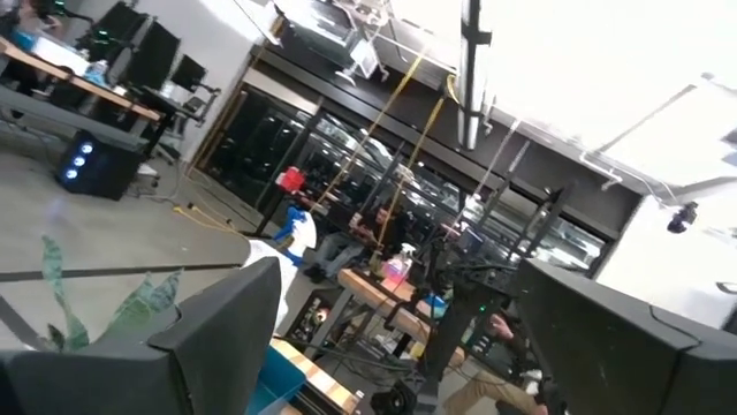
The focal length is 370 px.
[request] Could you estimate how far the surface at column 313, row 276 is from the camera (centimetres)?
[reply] 432 centimetres
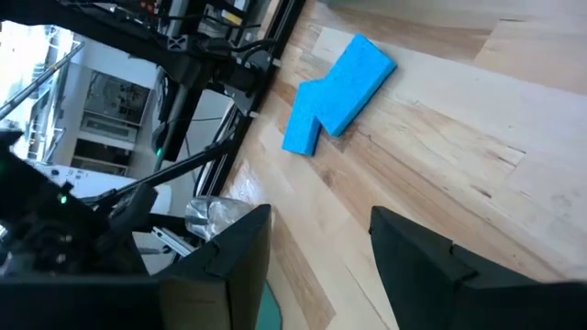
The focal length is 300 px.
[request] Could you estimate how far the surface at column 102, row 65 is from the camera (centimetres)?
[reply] 464 centimetres
